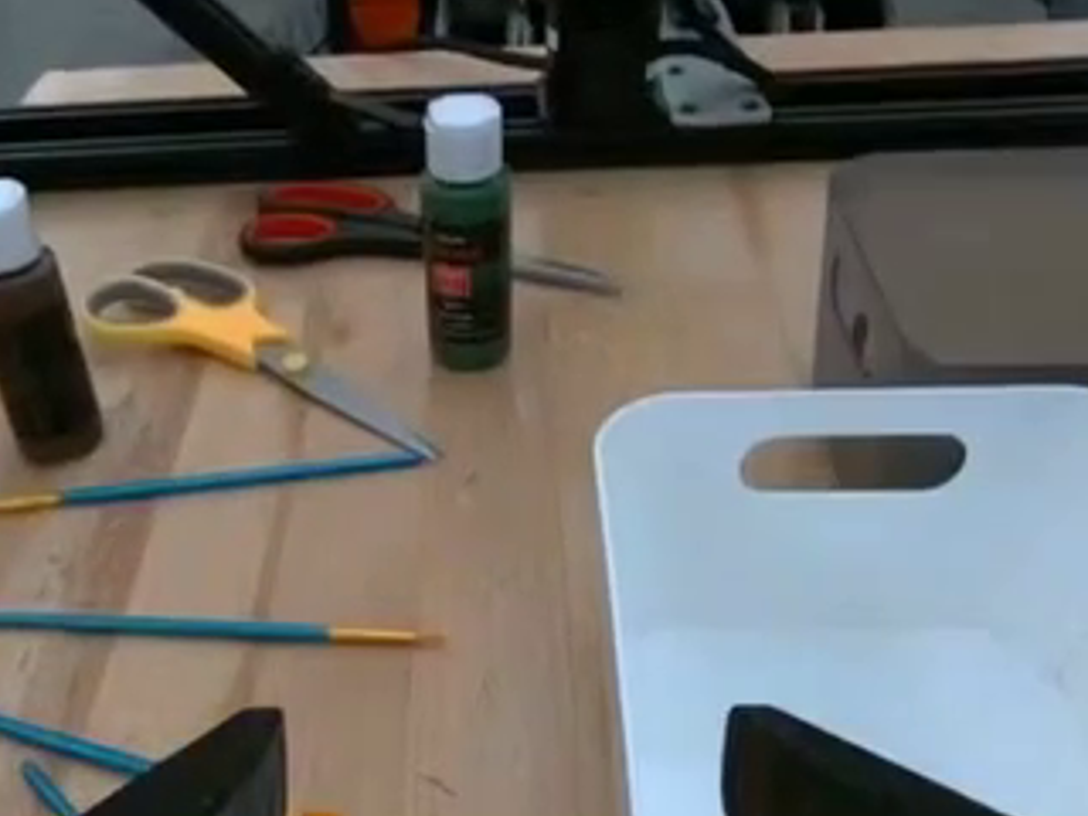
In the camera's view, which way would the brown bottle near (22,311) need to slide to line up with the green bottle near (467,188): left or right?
right
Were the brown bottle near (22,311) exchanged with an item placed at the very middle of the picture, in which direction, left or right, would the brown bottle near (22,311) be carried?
right
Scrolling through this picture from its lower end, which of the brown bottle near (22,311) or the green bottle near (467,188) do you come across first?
the brown bottle
